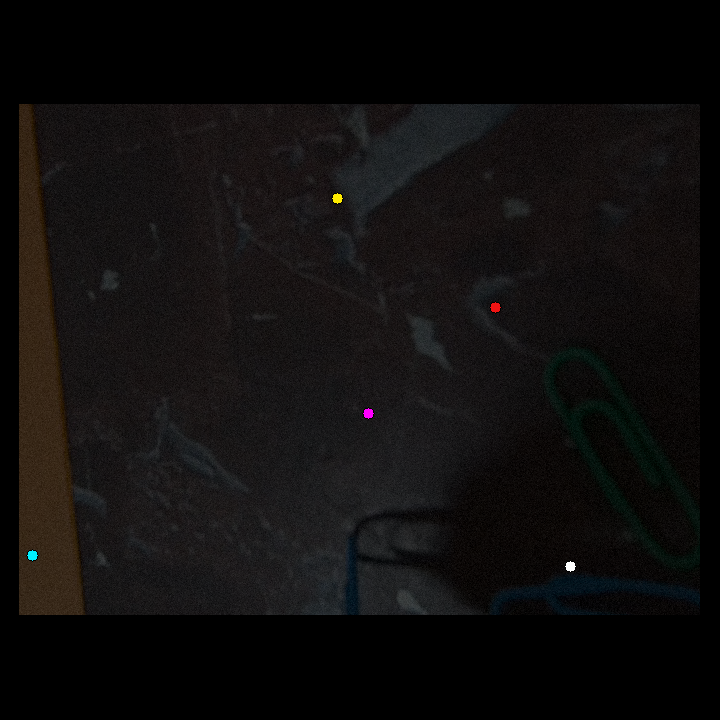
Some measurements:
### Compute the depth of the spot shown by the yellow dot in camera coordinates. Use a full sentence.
The spot shown by the yellow dot has a depth from the camera of 3.9 inches.

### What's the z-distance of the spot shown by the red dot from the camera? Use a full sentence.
From where the picture was taken, the spot shown by the red dot is about 3.6 inches away.

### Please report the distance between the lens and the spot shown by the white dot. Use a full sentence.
In camera coordinates, the spot shown by the white dot has a depth of 3.9 inches.

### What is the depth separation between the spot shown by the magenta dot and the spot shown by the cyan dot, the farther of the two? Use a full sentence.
Measured from the camera, the spot shown by the cyan dot sits behind the spot shown by the magenta dot by 2.4 inches.

